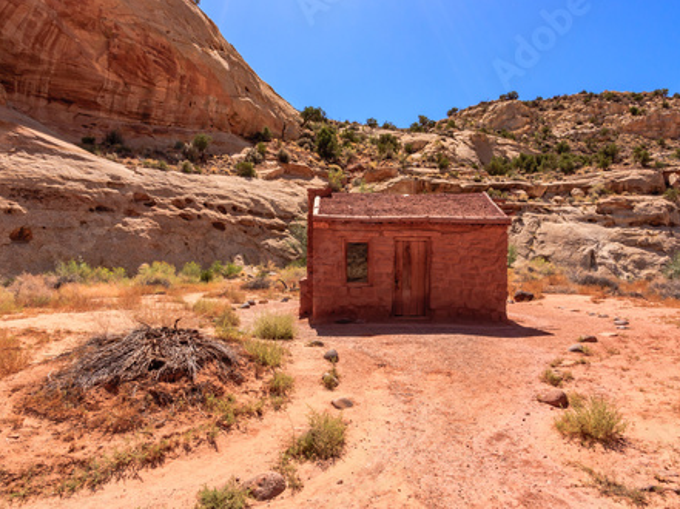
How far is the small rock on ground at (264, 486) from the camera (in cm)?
307.8
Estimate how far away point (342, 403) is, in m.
4.63
